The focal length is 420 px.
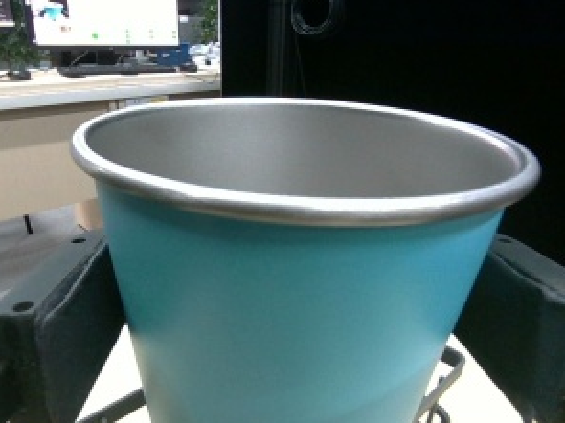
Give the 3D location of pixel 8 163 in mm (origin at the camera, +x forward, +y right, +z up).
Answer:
(1283, -890, 156)

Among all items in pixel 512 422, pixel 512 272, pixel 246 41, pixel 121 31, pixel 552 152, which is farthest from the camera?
pixel 121 31

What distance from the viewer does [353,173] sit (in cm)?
13.6

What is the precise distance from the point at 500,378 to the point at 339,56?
1.271 metres

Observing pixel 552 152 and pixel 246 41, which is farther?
pixel 246 41

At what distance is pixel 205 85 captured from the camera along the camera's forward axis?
1.634 meters

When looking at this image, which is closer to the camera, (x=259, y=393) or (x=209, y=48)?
(x=259, y=393)

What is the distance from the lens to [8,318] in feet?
0.198

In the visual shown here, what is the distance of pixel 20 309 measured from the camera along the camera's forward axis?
0.209 feet

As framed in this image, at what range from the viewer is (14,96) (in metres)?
1.195

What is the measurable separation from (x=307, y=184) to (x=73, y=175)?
151.4 cm

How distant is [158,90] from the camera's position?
1.511 meters

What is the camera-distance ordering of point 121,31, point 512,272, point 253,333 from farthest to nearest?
point 121,31 > point 512,272 > point 253,333

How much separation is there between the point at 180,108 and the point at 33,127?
1.437 metres

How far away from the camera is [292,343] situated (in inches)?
2.36

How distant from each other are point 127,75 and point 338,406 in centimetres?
170.3

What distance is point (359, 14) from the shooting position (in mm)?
1170

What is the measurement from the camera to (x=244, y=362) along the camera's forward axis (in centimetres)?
6.3

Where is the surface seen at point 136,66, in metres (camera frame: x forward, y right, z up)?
(1.692, -0.606, 0.605)

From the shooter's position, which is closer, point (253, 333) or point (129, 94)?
point (253, 333)

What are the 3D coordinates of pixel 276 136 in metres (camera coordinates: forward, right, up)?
(0.140, -0.002, 0.025)

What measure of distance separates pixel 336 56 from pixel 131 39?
3.213ft

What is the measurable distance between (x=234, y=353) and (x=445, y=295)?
3.4 cm
